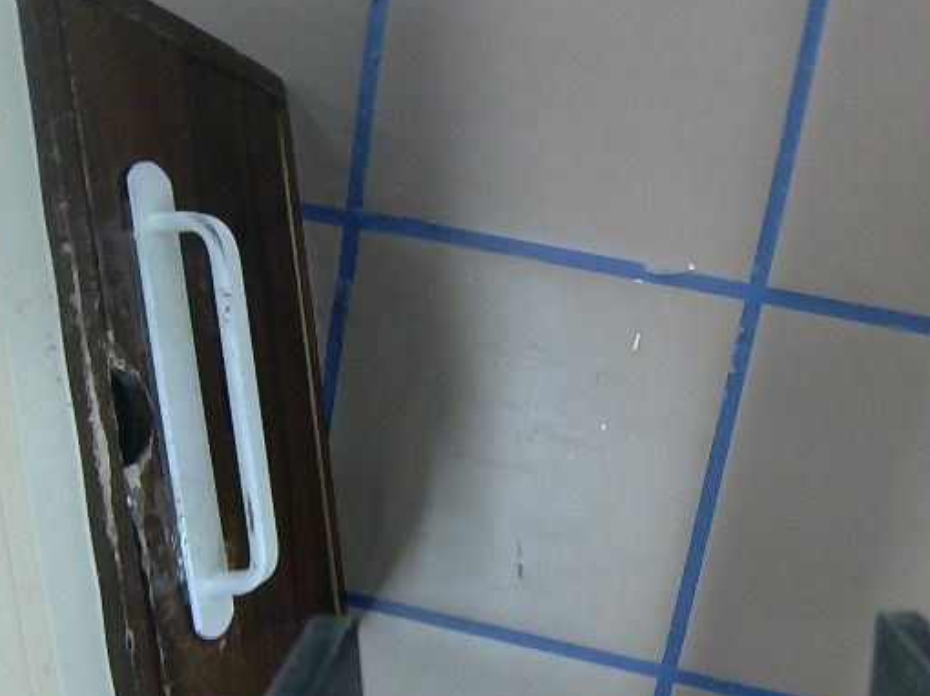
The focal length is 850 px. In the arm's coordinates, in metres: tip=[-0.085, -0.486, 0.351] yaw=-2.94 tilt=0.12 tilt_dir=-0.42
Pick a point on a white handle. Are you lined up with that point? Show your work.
White handle: at (212, 583)
Going straight down, the gripper lands at: (643, 412)
Error right in the image ≈ -0.180 m
Error up in the image ≈ -0.054 m
Image right, in the arm's axes = (cos(yaw), sin(yaw)) = (cos(-2.94), sin(-2.94)) = (-0.980, -0.200)
Image up, in the arm's axes = (-sin(yaw), cos(yaw)) = (0.200, -0.980)
Move = error right · image right + error up · image up = -0.180 · (-0.980, -0.200) + (-0.054) · (0.200, -0.980) = (0.166, 0.089) m
Goal = tip + move = (-0.085, -0.486) + (0.166, 0.089) = (0.081, -0.397) m
Length of the move = √(0.166² + 0.089²) = 0.188 m
Lined up (within 0.02 m)? 0.188 ≥ 0.02, so no
